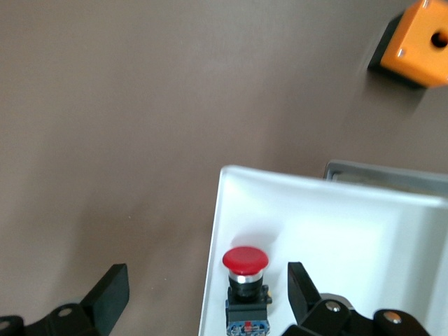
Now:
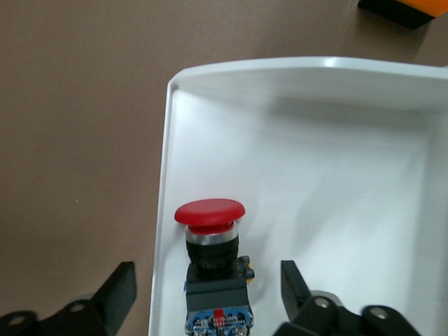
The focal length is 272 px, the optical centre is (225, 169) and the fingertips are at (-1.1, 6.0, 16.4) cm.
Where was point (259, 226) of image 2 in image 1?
[276, 266]
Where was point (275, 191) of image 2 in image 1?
[288, 244]
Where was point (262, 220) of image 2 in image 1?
[278, 262]
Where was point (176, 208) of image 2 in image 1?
[223, 253]
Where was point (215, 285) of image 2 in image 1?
[247, 307]
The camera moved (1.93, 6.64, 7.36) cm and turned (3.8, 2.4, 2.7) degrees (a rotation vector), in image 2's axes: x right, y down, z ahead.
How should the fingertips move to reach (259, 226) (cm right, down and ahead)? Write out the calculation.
Same point in image 1: (276, 266)
Lens distortion: small
With the camera's turn undone = (276, 266) rotated by (-3.8, -2.4, -2.7) degrees = (270, 284)
Disparity in y = 284 - 226 = 58 px
Pixels from centre = 284 - 169 = 115 px
Depth = (focal length · move down - pixels from centre · move ahead) / disparity = (272 · 6.64 - 115 · 7.36) / 58 = (1806.08 - 846.4) / 58 = 959.68 / 58 = 16.5 cm
Right of the camera = (x - centre x) · depth / focal length = (259 - 225) · 16.5 / 272 = 2.1 cm
Down from the camera = (y - centre y) · depth / focal length = (226 - 169) · 16.5 / 272 = 3.5 cm
Offset = (right, down, depth) - fingertips = (2.1, 3.5, 16.5) - (-1.1, 6.0, 16.4) = (3.2, -2.5, 0.1) cm
Between the fingers? no
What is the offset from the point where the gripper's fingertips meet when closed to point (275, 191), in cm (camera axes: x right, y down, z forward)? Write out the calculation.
Same point in image 1: (288, 244)
Lens distortion: small
With the camera's turn undone = (288, 244) rotated by (-3.8, -2.4, -2.7) degrees = (281, 260)
Disparity in y = 260 - 191 = 69 px
Pixels from centre = 260 - 169 = 91 px
Depth = (focal length · move down - pixels from centre · move ahead) / disparity = (272 · 6.64 - 91 · 7.36) / 69 = (1806.08 - 669.76) / 69 = 1136.32 / 69 = 16.5 cm
Right of the camera = (x - centre x) · depth / focal length = (275 - 225) · 16.5 / 272 = 3.0 cm
Down from the camera = (y - centre y) · depth / focal length = (191 - 169) · 16.5 / 272 = 1.3 cm
Offset = (right, down, depth) - fingertips = (3.0, 1.3, 16.5) - (-1.1, 6.0, 16.4) = (4.1, -4.7, 0.1) cm
Between the fingers? no
